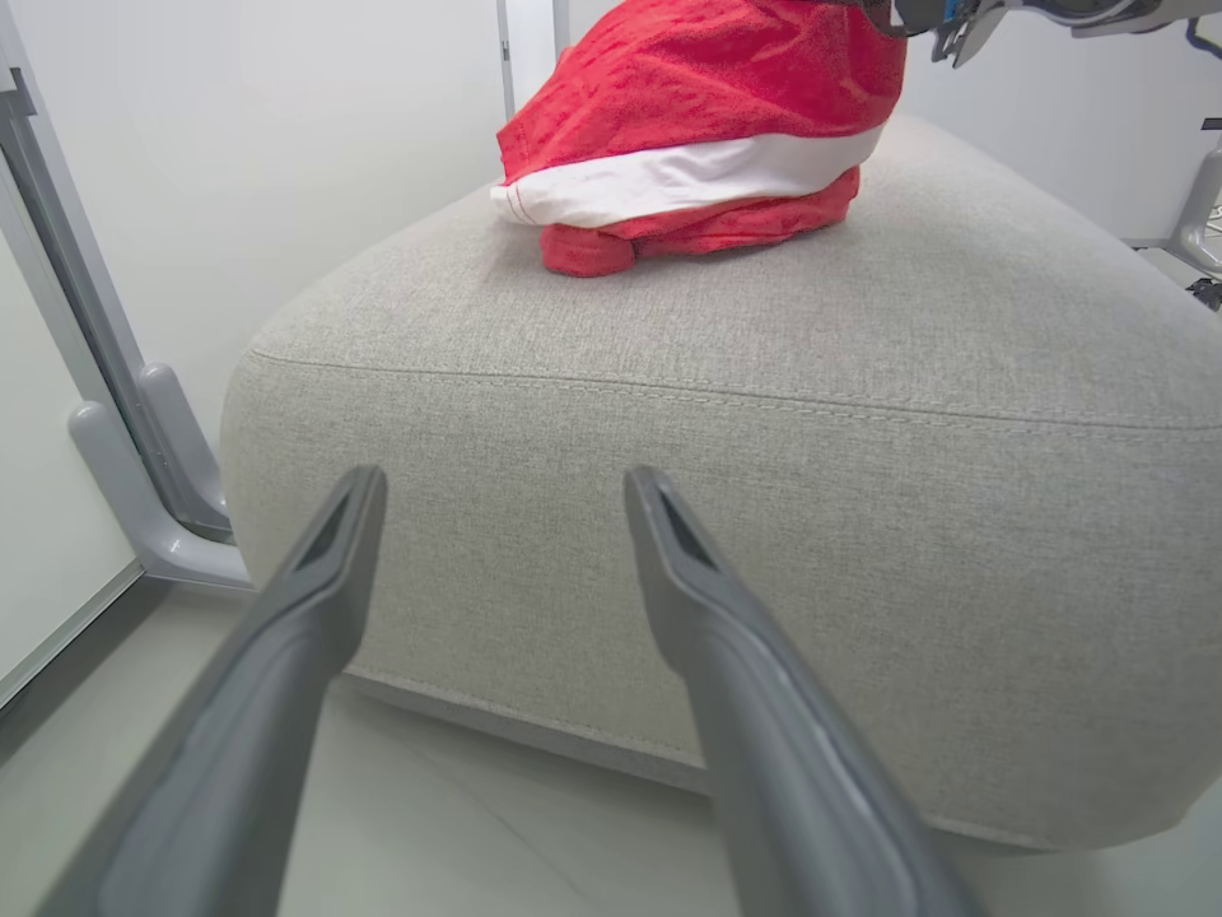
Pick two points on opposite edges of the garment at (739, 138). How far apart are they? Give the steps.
Physical size ≈ 19.6 cm
Edges: (498, 138), (876, 138)
Size in pixels = 876 - 498 = 378 px
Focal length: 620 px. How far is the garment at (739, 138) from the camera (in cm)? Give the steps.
Distance = focal length × physical size / size in pixels = 620 × 19.6 / 378 = 32.1 cm
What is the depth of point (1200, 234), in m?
1.08
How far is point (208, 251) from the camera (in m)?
0.66
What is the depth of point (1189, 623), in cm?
21.9
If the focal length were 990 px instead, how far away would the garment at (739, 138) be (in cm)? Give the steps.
Distance = focal length × physical size / size in pixels = 990 × 19.6 / 378 = 51.3 cm
